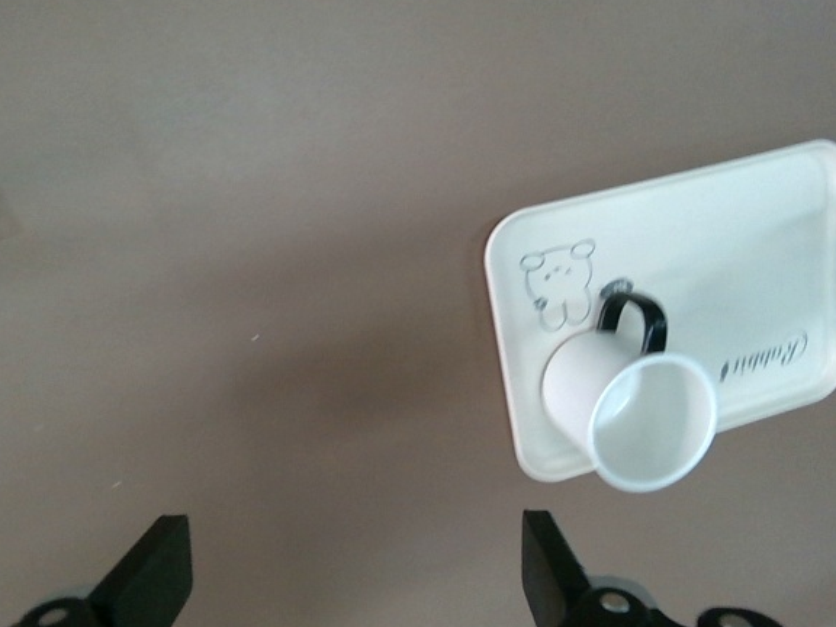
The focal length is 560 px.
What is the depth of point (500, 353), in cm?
42.5
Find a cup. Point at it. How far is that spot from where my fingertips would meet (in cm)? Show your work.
Where the fingertips would meet: at (359, 525), depth ≈ 16.4 cm
Cup: at (633, 408), depth ≈ 45.4 cm
Ahead = object depth − fingertip depth = 45.4 − 16.4 = 29.0 cm
Right of the fingertips ≈ 20.4 cm
Down from the fingertips ≈ 1.6 cm
Distance = √(ahead² + right² + down²) = √(29.0² + 20.4² + 1.6²) = 35.5 cm
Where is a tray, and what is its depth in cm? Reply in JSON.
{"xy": [736, 244], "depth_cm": 44.5}
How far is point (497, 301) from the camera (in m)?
0.410
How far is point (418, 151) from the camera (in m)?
0.383
